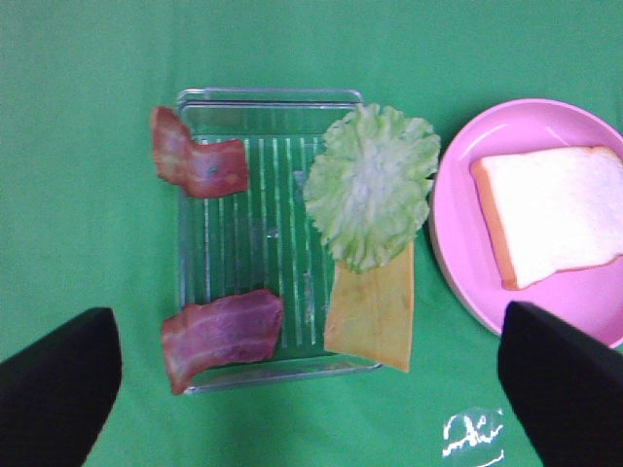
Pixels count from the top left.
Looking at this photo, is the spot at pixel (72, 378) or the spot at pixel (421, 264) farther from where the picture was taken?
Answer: the spot at pixel (421, 264)
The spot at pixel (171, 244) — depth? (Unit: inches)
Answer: 13.8 inches
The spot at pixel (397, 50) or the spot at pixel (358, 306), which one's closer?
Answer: the spot at pixel (358, 306)
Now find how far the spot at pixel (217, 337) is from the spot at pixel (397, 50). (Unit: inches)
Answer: 11.1 inches
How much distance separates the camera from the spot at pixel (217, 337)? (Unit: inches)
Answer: 13.1 inches
